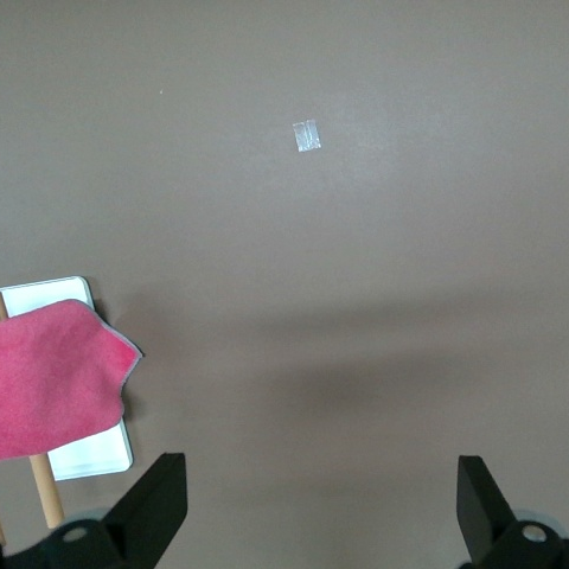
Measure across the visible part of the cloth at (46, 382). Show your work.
Physical size: about 13.5 cm
Edge pixels: (23, 314), (67, 443)
Size in the image = sqrt((67 - 23)^2 + (443 - 314)^2) = 136 px
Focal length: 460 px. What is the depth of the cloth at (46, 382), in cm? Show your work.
Depth = focal length * physical size / size in the image = 460 * 13.5 / 136 = 45.7 cm
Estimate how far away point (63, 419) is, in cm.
45.6
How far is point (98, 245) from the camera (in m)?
0.52
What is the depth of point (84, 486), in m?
0.57
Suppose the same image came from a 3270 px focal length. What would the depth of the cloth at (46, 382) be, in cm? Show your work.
Depth = focal length * physical size / size in the image = 3270 * 13.5 / 136 = 324.6 cm
